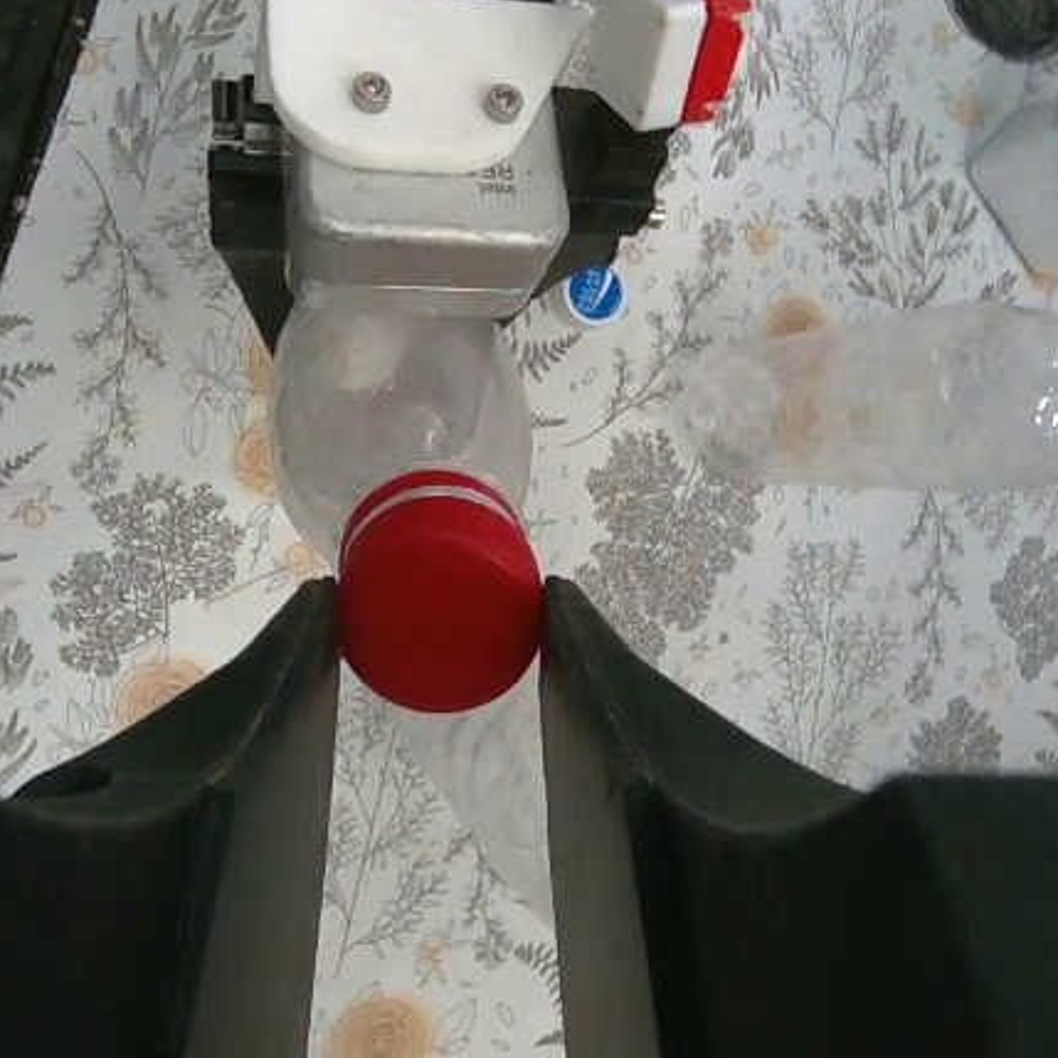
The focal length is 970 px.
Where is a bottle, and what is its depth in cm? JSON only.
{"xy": [975, 393], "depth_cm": 29.4}
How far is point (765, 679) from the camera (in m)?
0.459
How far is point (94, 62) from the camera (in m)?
0.367
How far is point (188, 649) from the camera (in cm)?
38.2
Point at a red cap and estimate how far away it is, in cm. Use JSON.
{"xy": [442, 590], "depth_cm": 14.0}
